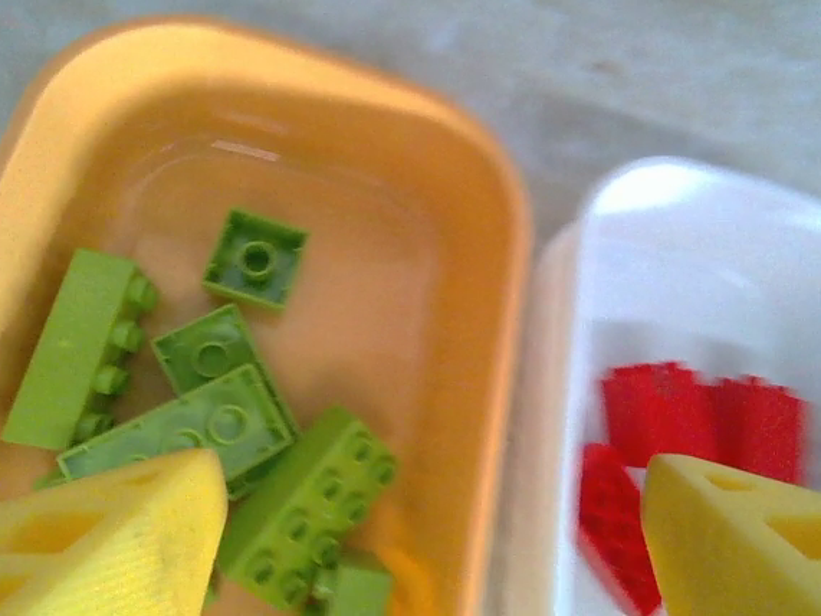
Left or right of the gripper: the white tray at (626, 213)? Use a full sentence.
Answer: Relative to the gripper, the white tray at (626, 213) is on the right.
Left or right of the gripper: the orange tray at (482, 213)? Use a full sentence.
Answer: Relative to the gripper, the orange tray at (482, 213) is on the right.
Distance the end effector must still advance to draw level with the orange tray at (482, 213), in cm? Roughly is fine. Use a full sentence.
Answer: The orange tray at (482, 213) lies ahead of the gripper tips, along the gripper axis, by 14cm.
